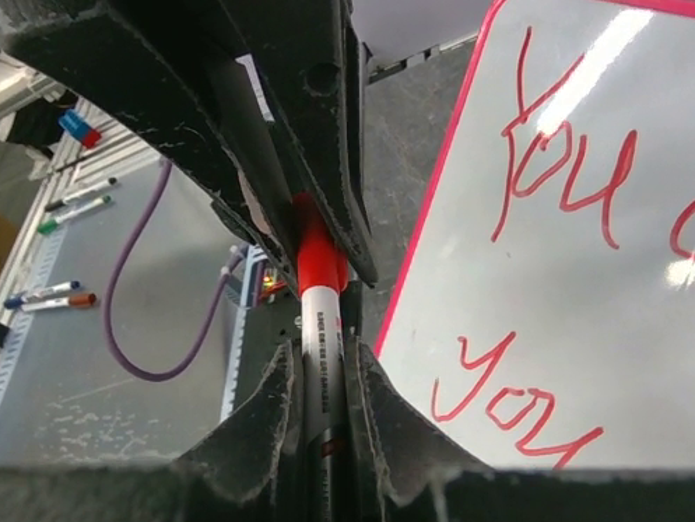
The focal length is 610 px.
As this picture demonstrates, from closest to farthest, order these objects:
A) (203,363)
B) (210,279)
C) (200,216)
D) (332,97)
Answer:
(332,97) → (203,363) → (210,279) → (200,216)

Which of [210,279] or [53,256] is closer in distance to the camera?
[210,279]

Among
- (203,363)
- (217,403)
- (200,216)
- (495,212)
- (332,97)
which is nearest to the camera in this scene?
(332,97)

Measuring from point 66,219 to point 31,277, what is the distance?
9.9 cm

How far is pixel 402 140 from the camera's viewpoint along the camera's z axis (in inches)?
24.18

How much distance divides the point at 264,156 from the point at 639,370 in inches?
7.16

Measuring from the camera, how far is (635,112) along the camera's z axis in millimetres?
251

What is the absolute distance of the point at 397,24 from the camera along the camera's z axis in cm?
72.0

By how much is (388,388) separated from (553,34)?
234mm

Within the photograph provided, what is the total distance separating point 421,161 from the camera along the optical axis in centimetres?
58.2

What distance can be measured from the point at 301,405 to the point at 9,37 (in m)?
0.08

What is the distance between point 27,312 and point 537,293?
0.71 m

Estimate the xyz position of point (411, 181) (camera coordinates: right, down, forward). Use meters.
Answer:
(0.060, -0.074, 0.573)

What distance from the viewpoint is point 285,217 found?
169 mm

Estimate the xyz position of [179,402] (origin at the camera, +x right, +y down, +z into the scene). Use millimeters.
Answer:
(-155, 131, 550)

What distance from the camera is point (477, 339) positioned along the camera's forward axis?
32.1 cm

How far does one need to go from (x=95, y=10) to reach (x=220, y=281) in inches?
20.70

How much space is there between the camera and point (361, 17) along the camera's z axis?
71.9 cm

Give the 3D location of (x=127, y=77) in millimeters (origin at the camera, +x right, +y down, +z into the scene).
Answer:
(-42, -35, 116)

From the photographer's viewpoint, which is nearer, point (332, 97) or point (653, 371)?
point (332, 97)

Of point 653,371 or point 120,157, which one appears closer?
point 653,371

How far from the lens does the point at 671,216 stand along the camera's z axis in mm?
239

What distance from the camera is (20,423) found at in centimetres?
64.9
